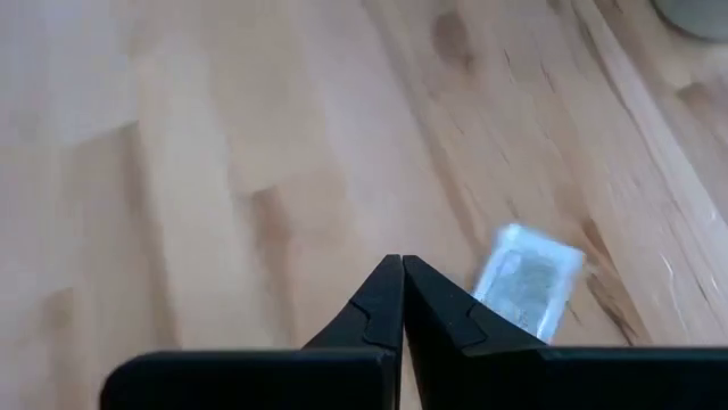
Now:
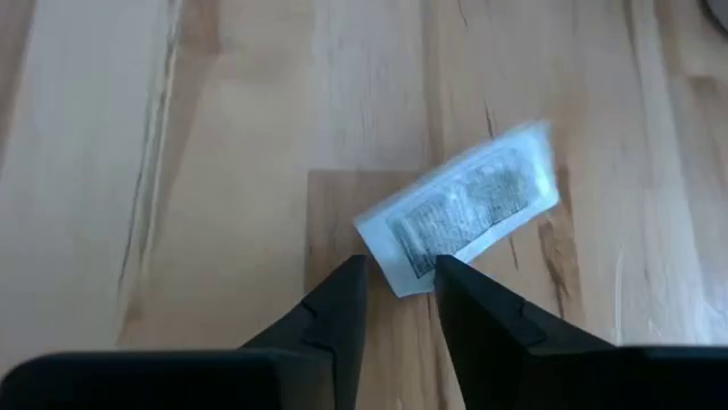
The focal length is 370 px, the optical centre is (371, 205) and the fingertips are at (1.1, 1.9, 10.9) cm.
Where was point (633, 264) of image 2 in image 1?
[685, 285]
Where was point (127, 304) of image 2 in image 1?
out of view
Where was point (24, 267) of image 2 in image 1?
out of view
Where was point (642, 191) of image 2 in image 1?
[669, 216]
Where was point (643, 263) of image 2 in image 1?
[695, 281]
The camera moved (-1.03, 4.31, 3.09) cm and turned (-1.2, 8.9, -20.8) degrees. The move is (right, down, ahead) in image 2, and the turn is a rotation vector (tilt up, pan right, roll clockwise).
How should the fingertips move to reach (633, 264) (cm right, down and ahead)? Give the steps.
Match in image 1: (685, 285)
Lens distortion: small
With the camera's turn undone = (685, 285) rotated by (1.2, -8.9, 20.8) degrees = (556, 355)
Shift in y = 355 − 264 = 91 px
Pixels from centre = 355 − 205 = 150 px
Depth = (focal length × move down − pixels from centre × move ahead) ÷ shift = (370 × 4.31 − 150 × 3.09) ÷ 91 = (1594.7 − 463.5) ÷ 91 = 1131.2 ÷ 91 = 12.4 cm
Right of the camera = (x − centre x) × depth ÷ focal length = (633 − 371) × 12.4 ÷ 370 = 8.8 cm
Down from the camera = (y − centre y) × depth ÷ focal length = (264 − 205) × 12.4 ÷ 370 = 2.0 cm
From the fingertips = (right, down, depth) − fingertips = (8.8, 2.0, 12.4) − (1.1, 1.9, 10.9) = (7.7, 0.1, 1.5) cm
Would closing now pinch that exact spot? no
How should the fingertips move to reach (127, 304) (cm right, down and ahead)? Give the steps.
Match in image 1: out of view, so can't triangulate
Depth ≈ 10.5 cm
Right of the camera = (x − centre x) × depth ÷ focal length = (127 − 371) × 10.5 ÷ 370 = -6.9 cm
Down from the camera = (y − centre y) × depth ÷ focal length = (304 − 205) × 10.5 ÷ 370 = 2.8 cm
From the fingertips = (right, down, depth) − fingertips = (-6.9, 2.8, 10.5) − (1.1, 1.9, 10.9) = (-8.0, 0.9, -0.4) cm
Would closing now pinch that exact spot? no
